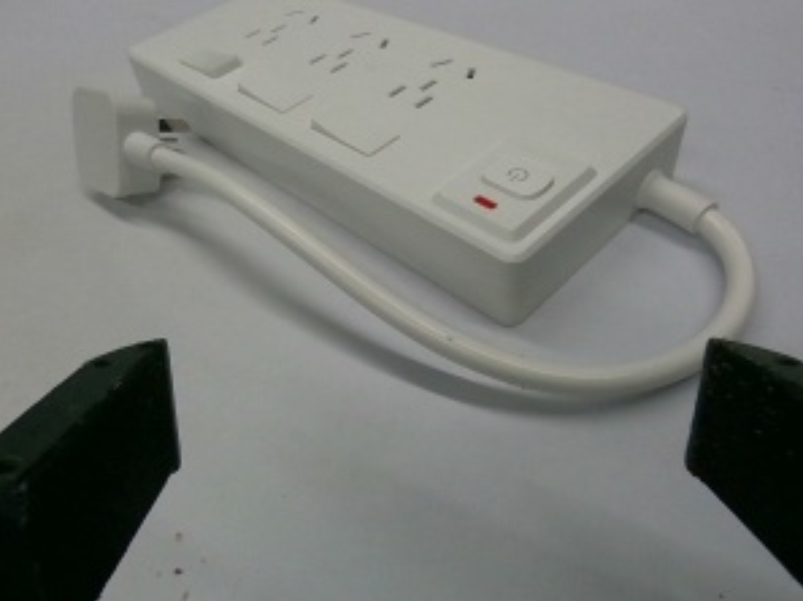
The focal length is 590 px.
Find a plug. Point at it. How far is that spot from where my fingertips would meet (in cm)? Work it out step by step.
Where the fingertips would meet: at (424, 358), depth: about 11.2 cm
Plug: at (109, 115), depth: about 19.5 cm
Ahead = object depth - fingertip depth = 19.5 - 11.2 = 8.3 cm
Right of the fingertips: about -9.8 cm
Down from the fingertips: about -7.6 cm
Total distance = sqrt(ahead^2 + right^2 + down^2) = sqrt(8.3^2 + (-9.8)^2 + (-7.6)^2) = 14.9 cm
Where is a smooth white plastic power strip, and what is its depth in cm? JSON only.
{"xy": [485, 158], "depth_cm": 17.1}
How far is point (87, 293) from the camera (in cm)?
19.1
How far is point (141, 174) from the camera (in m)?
0.202
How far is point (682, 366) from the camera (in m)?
0.140
